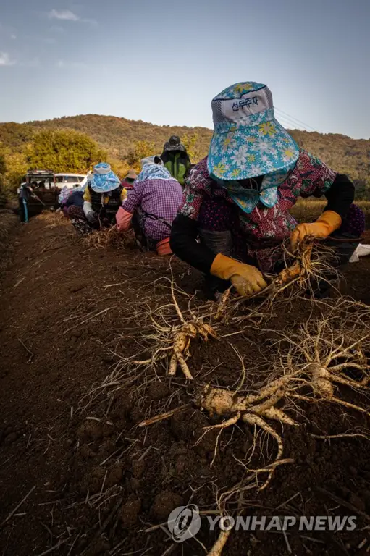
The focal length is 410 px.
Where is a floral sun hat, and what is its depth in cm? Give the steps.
Pixel: (248, 136)
Edge pixels: (234, 85), (266, 188)
Size in the image = sqrt((266 - 234)^2 + (188 - 85)^2) = 108 px
Real size ≈ 33.7 cm
Distance = focal length * real size / size in the image = 410 * 33.7 / 108 = 127.9 cm
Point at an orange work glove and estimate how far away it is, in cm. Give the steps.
Pixel: (238, 275)
Edge pixels: (213, 261), (263, 288)
Size in the image = sqrt((263 - 213)^2 + (288 - 261)^2) = 57 px
Real size ≈ 20.2 cm
Distance = focal length * real size / size in the image = 410 * 20.2 / 57 = 145.3 cm
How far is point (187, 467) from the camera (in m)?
0.917
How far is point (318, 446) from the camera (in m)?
0.931
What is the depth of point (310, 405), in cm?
103.5
